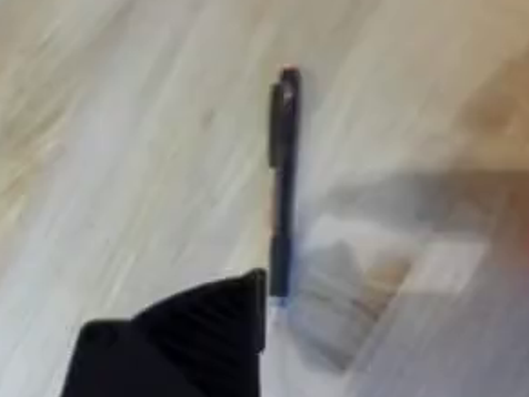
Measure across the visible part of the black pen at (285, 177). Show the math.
Actual span: about 12.6 cm
Opposite edges: (285, 70), (285, 297)
Span in the image = 297 - 70 = 227 px
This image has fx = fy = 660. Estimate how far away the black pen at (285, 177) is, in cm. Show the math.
Depth = focal length * actual span / span in the image = 660 * 12.6 / 227 = 36.6 cm
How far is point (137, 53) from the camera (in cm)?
40.6
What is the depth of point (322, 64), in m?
0.371
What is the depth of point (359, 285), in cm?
36.3
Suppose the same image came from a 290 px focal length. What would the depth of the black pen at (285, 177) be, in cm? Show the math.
Depth = focal length * actual span / span in the image = 290 * 12.6 / 227 = 16.1 cm
